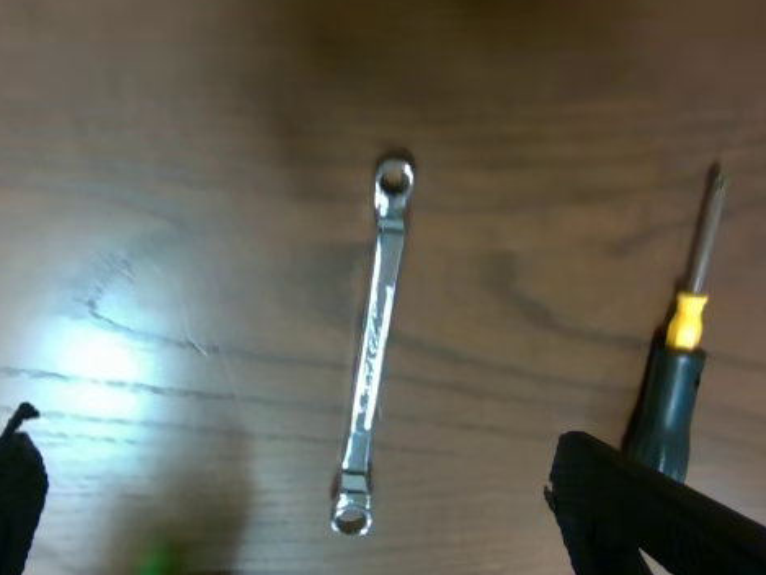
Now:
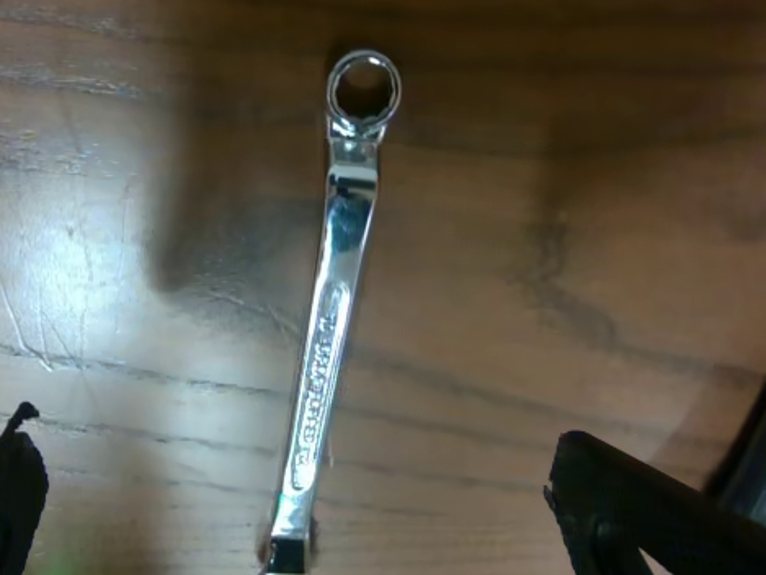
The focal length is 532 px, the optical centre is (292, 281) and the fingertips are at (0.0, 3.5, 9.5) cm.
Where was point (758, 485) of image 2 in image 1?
[655, 413]
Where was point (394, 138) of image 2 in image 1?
[411, 205]
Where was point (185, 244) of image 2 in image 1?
[291, 271]
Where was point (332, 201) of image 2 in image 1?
[380, 242]
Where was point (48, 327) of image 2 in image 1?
[207, 327]
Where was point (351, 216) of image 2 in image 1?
[390, 250]
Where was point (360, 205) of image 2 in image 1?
[395, 243]
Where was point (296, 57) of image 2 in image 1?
[354, 165]
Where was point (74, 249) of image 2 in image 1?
[225, 277]
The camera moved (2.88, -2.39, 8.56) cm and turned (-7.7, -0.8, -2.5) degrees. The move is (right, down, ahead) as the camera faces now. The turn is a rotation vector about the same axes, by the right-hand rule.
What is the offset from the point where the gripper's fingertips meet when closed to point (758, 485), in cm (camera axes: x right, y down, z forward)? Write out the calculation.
Same point in image 1: (655, 413)
Lens distortion: small
Corrected for the turn = (655, 413) rotated by (7.7, 0.8, 2.5) degrees = (652, 355)
Shift in y = 355 - 485 = -130 px
Pixels from centre = 355 - 281 = 74 px
Depth = (focal length * move down - pixels from centre * move ahead) / shift = (532 * (-2.39) - 74 * 8.56) / (-130) = (-1271.48 - 633.44) / (-130) = -1904.92 / (-130) = 14.7 cm
Right of the camera ≈ 13.1 cm
Down from the camera ≈ 5.7 cm
From the fingertips = (right, down, depth) - fingertips = (13.1, 5.7, 14.7) - (0.0, 3.5, 9.5) = (13.1, 2.2, 5.2) cm
Between the fingers? no
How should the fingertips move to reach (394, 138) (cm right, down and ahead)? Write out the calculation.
Same point in image 1: (411, 205)
Lens distortion: small
Corrected for the turn = (411, 205) rotated by (7.7, 0.8, 2.5) degrees = (427, 135)
Shift in x = 427 - 394 = 33 px
Pixels from centre = 427 - 292 = 135 px
Depth = (focal length * move right - pixels from centre * move ahead) / shift = (532 * 2.88 - 135 * 8.56) / 33 = (1532.16 - 1155.6) / 33 = 376.56 / 33 = 11.4 cm
Right of the camera = (x - centre x) * depth / focal length = (394 - 292) * 11.4 / 532 = 2.2 cm
Down from the camera = (y - centre y) * depth / focal length = (138 - 281) * 11.4 / 532 = -3.1 cm
From the fingertips = (right, down, depth) - fingertips = (2.2, -3.1, 11.4) - (0.0, 3.5, 9.5) = (2.2, -6.6, 1.9) cm
Between the fingers? no
